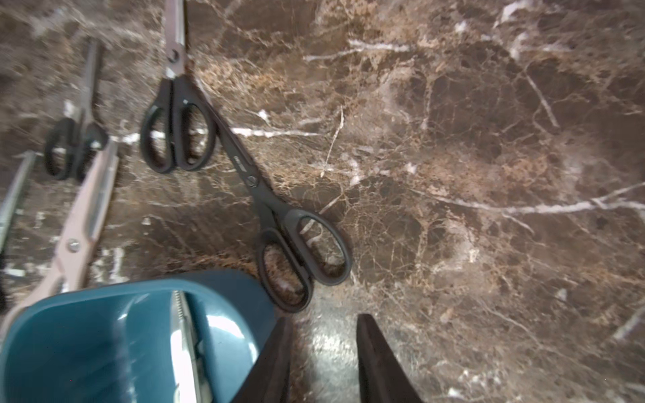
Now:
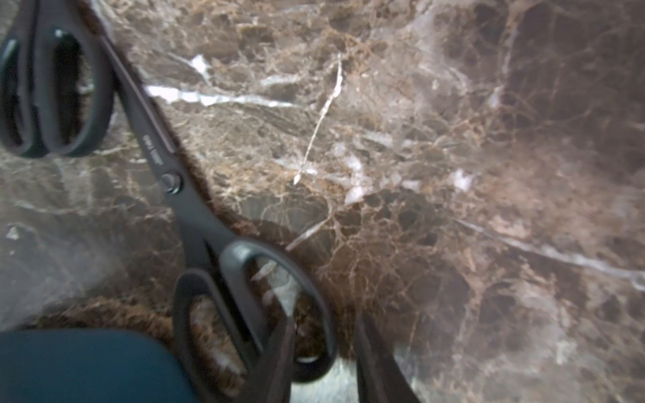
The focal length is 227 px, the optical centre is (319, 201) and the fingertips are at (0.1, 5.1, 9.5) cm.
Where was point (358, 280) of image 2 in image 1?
[360, 228]
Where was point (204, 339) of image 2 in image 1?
[272, 273]
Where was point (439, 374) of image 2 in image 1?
[409, 276]
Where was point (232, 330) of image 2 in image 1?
[293, 260]
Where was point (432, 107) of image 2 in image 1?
[392, 131]
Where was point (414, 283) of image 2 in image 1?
[391, 226]
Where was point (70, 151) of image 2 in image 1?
[193, 167]
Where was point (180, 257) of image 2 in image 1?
[255, 225]
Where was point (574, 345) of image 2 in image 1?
[478, 251]
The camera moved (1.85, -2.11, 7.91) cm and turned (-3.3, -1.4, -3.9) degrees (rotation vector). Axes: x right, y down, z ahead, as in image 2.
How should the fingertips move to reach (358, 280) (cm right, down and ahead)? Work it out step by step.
Match in image 1: (360, 228)
Lens distortion: small
Without the rotation = (360, 228) rotated by (3.3, 1.4, 3.9) degrees = (364, 218)
Parallax in y = 218 - 280 = -62 px
Pixels from centre = 218 - 201 = 17 px
Depth = (focal length * move down - pixels from centre * move ahead) / parallax = (227 * (-2.11) - 17 * 7.91) / (-62) = (-478.97 - 134.47) / (-62) = -613.44 / (-62) = 9.9 cm
Right of the camera ~ 1.7 cm
Down from the camera ~ 3.2 cm
Offset = (right, down, depth) - fingertips = (1.7, 3.2, 9.9) - (0.1, 5.1, 9.5) = (1.6, -1.9, 0.4) cm
If I closed now, would that point be between the fingertips? maybe
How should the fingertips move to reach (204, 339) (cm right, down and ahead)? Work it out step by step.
Match in image 1: (272, 273)
Lens distortion: small
Without the rotation = (272, 273) rotated by (3.3, 1.4, 3.9) degrees = (274, 255)
Parallax in y = 255 - 339 = -84 px
Pixels from centre = 255 - 201 = 54 px
Depth = (focal length * move down - pixels from centre * move ahead) / parallax = (227 * (-2.11) - 54 * 7.91) / (-84) = (-478.97 - 427.14) / (-84) = -906.11 / (-84) = 10.8 cm
Right of the camera ~ -5.5 cm
Down from the camera ~ 6.1 cm
Offset = (right, down, depth) - fingertips = (-5.5, 6.1, 10.8) - (0.1, 5.1, 9.5) = (-5.6, 1.0, 1.3) cm
If I closed now, would that point be between the fingertips? no
